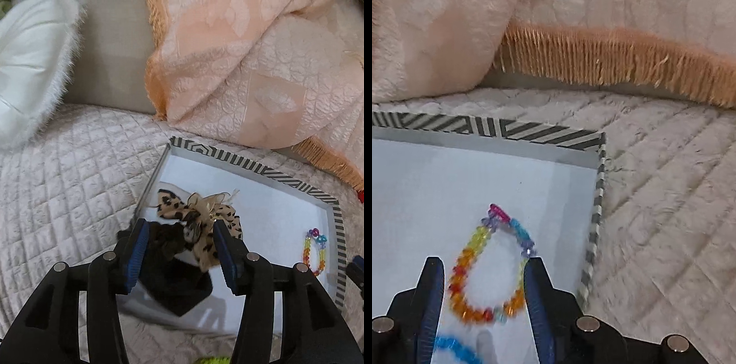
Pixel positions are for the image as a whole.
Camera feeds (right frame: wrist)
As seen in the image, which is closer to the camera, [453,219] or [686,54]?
[453,219]

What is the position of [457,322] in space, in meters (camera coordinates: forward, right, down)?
(0.166, -0.055, 0.087)

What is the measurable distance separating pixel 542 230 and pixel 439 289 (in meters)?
0.11

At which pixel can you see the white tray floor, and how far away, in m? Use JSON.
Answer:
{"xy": [398, 215], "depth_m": 0.215}

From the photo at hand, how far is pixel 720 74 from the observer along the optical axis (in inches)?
10.30

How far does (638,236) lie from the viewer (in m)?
0.21

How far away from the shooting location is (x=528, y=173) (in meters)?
0.24

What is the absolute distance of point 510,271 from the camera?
188mm

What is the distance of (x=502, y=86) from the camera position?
31.7 centimetres

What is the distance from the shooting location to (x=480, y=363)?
0.481ft

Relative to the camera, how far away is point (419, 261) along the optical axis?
0.628ft

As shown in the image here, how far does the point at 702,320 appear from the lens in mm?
167

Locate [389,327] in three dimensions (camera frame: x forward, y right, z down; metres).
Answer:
(0.066, -0.043, 0.040)

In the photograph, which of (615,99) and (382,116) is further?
(615,99)

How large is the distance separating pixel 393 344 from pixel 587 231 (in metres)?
0.15

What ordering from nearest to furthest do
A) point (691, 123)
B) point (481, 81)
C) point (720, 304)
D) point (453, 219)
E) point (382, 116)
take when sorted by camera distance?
point (720, 304)
point (453, 219)
point (382, 116)
point (691, 123)
point (481, 81)

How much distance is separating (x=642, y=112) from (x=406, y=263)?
0.25 meters

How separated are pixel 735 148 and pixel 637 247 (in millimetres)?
161
